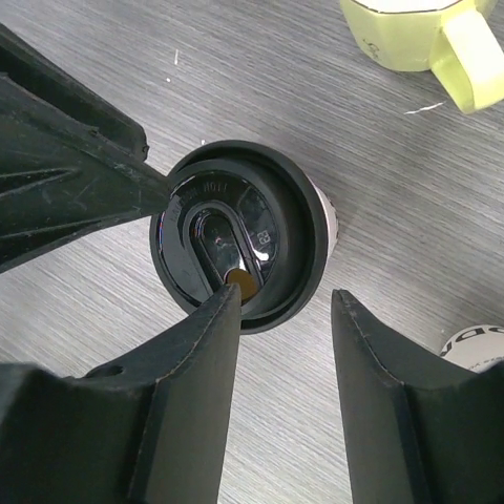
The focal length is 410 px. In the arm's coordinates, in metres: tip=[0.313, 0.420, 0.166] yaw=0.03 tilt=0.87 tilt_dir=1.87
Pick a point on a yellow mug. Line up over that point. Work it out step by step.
Yellow mug: at (444, 37)
Where the gripper would land: (305, 290)
Gap right in the image ≈ 0.055 m
Gap up in the image ≈ 0.107 m
Image right, in the arm's axes = (cos(yaw), sin(yaw)) = (cos(0.03), sin(0.03)) = (1.000, 0.030)
Image up, in the arm's axes = (-sin(yaw), cos(yaw)) = (-0.030, 1.000)
Move = gap right × image right + gap up × image up = 0.055 × (1.000, 0.030) + 0.107 × (-0.030, 1.000) = (0.052, 0.109) m
New position = tip + move = (0.313, 0.420) + (0.052, 0.109) = (0.365, 0.529) m
Length of the move = √(0.052² + 0.109²) = 0.121 m
Lined up already (within 0.02 m)? 0.121 ≥ 0.02, so no
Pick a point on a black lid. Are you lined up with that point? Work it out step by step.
Black lid: at (244, 223)
Where the gripper would land: (305, 290)
Gap right in the image ≈ -0.024 m
Gap up in the image ≈ 0.029 m
Image right, in the arm's axes = (cos(yaw), sin(yaw)) = (cos(0.03), sin(0.03)) = (1.000, 0.030)
Image up, in the arm's axes = (-sin(yaw), cos(yaw)) = (-0.030, 1.000)
Move = gap right × image right + gap up × image up = -0.024 × (1.000, 0.030) + 0.029 × (-0.030, 1.000) = (-0.025, 0.028) m
New position = tip + move = (0.313, 0.420) + (-0.025, 0.028) = (0.288, 0.448) m
Length of the move = √((-0.025)² + 0.028²) = 0.038 m
Lined up (within 0.02 m)? 0.038 ≥ 0.02, so no
